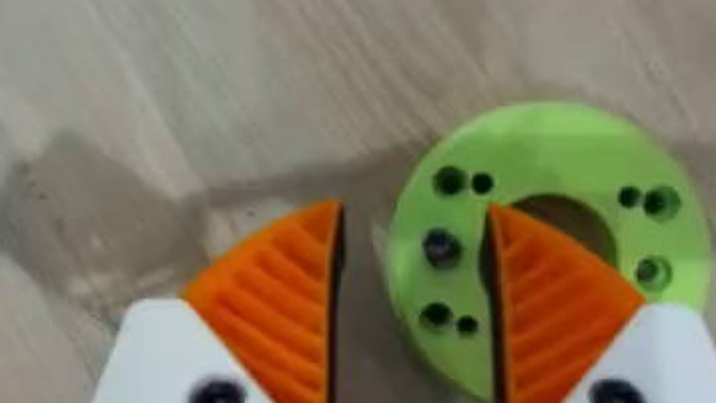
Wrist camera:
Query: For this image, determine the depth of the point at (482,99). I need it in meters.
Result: approximately 0.21 meters
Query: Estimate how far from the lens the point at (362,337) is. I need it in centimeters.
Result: approximately 22 centimeters
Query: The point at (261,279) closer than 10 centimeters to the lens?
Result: no
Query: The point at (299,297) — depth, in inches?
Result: approximately 6 inches
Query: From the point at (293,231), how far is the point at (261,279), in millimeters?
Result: approximately 19 millimeters
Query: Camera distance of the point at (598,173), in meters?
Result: approximately 0.20 meters
